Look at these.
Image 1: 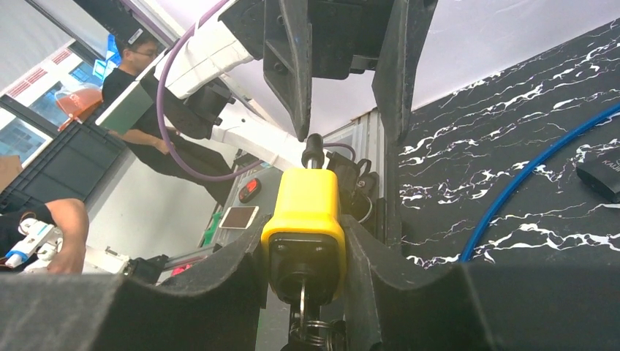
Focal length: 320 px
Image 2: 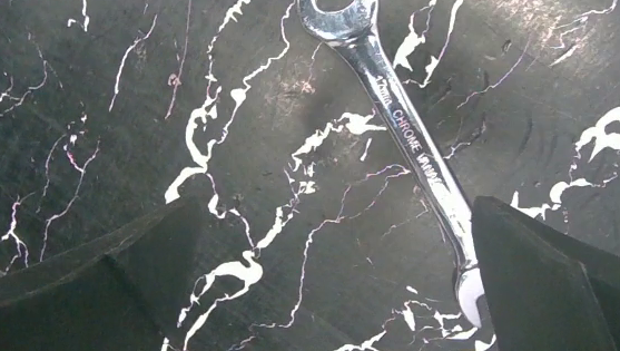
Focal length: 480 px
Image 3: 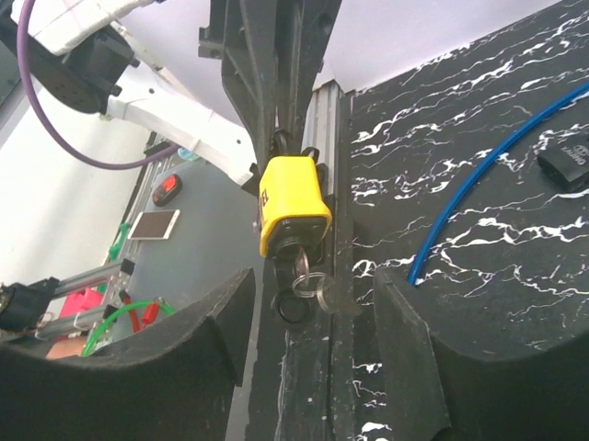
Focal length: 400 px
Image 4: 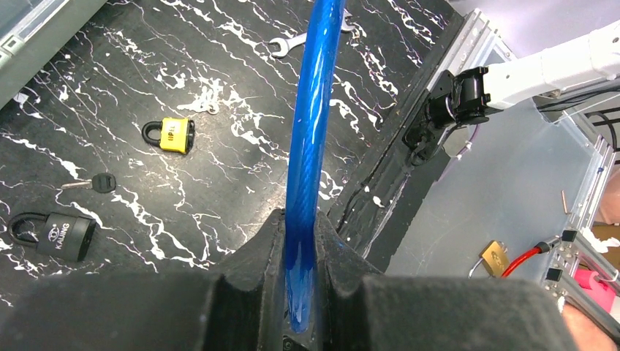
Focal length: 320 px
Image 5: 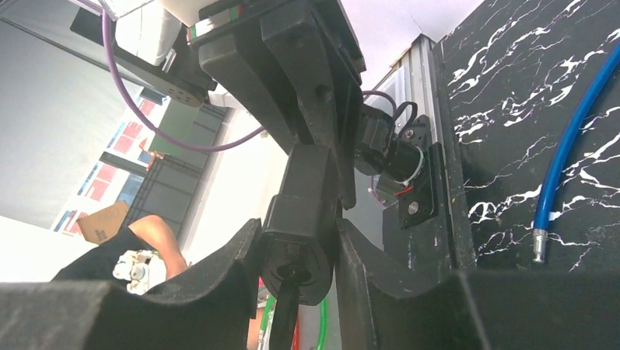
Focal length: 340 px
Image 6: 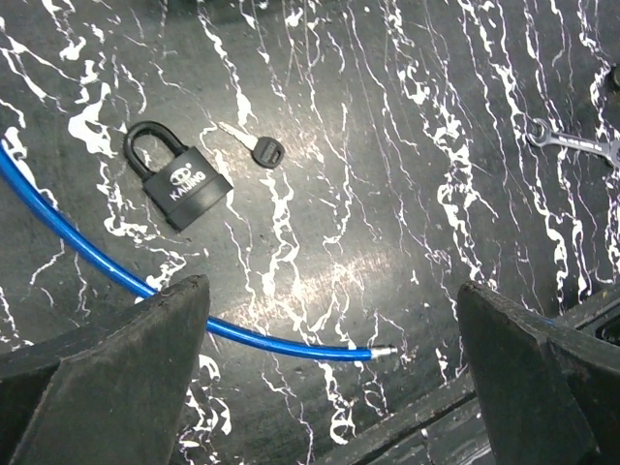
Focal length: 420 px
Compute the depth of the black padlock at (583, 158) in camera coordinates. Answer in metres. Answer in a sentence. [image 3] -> The camera depth at the black padlock at (583, 158) is 0.41 meters.
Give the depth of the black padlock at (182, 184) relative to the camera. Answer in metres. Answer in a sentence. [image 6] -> The black padlock at (182, 184) is at a depth of 0.34 meters.
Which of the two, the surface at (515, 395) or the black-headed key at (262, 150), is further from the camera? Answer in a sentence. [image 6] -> Looking at the surface at (515, 395) and the black-headed key at (262, 150), the one further back is the black-headed key at (262, 150).
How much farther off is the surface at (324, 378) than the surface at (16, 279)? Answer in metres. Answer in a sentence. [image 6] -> Relative to the camera, the surface at (324, 378) is deeper than the surface at (16, 279) by 0.09 meters.
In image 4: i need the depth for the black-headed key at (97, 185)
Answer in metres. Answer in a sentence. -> From the lens, the black-headed key at (97, 185) is about 0.43 meters away.
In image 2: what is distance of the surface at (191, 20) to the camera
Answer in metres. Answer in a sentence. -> The surface at (191, 20) sits 0.22 meters from the camera.
